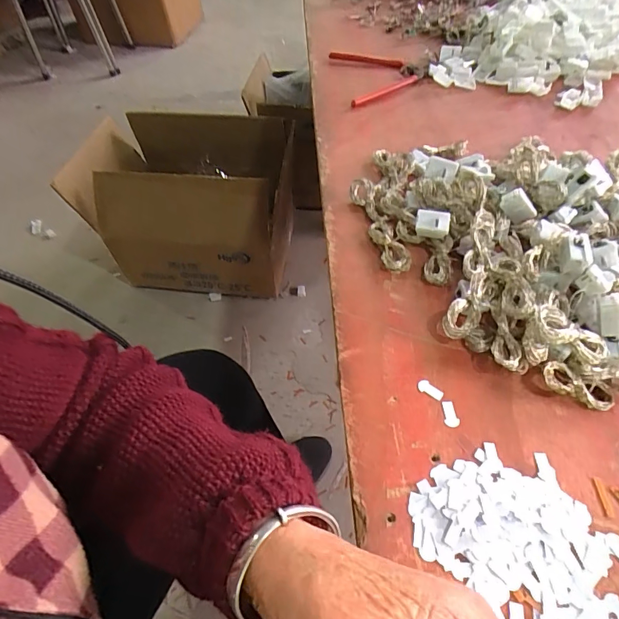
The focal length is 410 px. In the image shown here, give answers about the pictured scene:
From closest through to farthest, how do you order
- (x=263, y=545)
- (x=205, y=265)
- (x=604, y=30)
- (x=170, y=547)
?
1. (x=263, y=545)
2. (x=170, y=547)
3. (x=604, y=30)
4. (x=205, y=265)

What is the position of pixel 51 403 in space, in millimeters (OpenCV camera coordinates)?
(-156, 57, 248)

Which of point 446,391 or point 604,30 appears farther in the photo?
point 604,30

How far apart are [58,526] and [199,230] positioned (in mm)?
709

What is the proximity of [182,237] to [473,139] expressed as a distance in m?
0.611

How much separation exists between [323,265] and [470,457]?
0.854 metres

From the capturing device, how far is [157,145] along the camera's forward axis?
103.5 centimetres

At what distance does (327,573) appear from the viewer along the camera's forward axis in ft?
0.516

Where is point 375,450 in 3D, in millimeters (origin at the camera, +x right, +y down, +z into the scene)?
(42, 90, 261)

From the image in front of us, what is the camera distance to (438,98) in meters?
0.513

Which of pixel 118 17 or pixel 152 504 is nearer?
pixel 152 504

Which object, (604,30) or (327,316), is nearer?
(604,30)

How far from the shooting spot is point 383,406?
0.911ft

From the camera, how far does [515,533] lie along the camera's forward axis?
229mm

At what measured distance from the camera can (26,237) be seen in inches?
47.99

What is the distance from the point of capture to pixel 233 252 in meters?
0.898

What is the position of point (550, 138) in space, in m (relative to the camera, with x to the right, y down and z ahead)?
(0.276, -0.195, 0.469)

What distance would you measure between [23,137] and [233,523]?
165.4cm

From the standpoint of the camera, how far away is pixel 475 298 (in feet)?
0.991

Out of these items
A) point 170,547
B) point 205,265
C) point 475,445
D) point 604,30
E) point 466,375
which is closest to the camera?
point 170,547

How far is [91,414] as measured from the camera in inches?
10.10

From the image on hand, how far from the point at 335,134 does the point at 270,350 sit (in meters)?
0.569

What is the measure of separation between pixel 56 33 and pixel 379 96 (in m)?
2.216
